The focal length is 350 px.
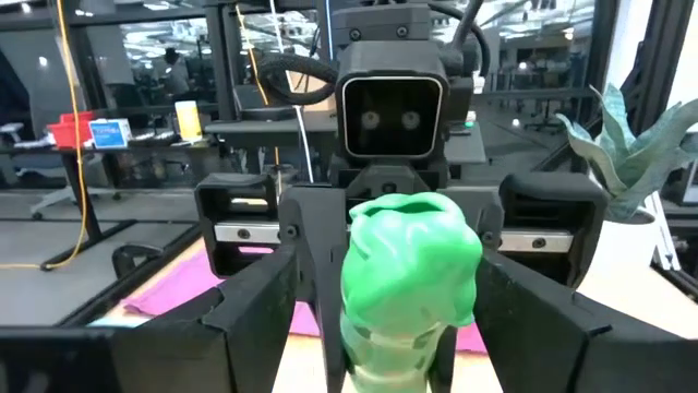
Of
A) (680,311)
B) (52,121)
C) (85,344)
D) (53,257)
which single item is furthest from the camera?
(52,121)

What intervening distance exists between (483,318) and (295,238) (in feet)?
0.296

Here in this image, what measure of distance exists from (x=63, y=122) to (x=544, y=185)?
277.4 centimetres

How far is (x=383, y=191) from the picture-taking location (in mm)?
177

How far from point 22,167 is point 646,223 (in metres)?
5.074

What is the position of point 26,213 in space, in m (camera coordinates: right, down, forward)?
(-3.142, 0.129, 3.366)

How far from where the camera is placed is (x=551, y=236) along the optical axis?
167 millimetres

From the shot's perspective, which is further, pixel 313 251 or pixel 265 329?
pixel 313 251

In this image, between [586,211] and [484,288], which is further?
[586,211]

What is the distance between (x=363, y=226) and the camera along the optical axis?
82mm

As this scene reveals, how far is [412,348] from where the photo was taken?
0.289 feet

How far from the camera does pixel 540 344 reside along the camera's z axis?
0.230 ft

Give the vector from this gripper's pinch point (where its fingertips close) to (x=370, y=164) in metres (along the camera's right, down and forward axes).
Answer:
(-0.001, -0.037, 0.071)

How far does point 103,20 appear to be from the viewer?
3.289 m

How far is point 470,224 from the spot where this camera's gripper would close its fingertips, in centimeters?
5.6

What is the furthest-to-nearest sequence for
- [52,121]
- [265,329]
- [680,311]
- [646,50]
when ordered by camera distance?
[52,121]
[646,50]
[680,311]
[265,329]

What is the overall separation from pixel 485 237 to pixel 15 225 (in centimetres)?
432.3

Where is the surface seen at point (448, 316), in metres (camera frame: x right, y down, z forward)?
(0.022, 0.027, 0.082)

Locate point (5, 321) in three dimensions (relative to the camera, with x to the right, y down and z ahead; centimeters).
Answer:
(-184.0, 64.5, 186.0)

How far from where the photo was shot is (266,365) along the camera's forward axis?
0.255 ft

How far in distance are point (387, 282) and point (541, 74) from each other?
3863 millimetres

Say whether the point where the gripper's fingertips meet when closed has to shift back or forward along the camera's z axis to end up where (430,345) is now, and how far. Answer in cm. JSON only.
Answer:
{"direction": "back", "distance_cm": 1.9}

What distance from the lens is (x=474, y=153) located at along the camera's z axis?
931 mm

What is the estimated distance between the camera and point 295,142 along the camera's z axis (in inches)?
38.82

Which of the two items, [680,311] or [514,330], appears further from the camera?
[680,311]

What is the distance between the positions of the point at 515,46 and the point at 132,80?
12.221ft

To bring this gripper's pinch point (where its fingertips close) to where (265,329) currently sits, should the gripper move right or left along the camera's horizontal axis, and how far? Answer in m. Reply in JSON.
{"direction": "left", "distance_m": 0.029}
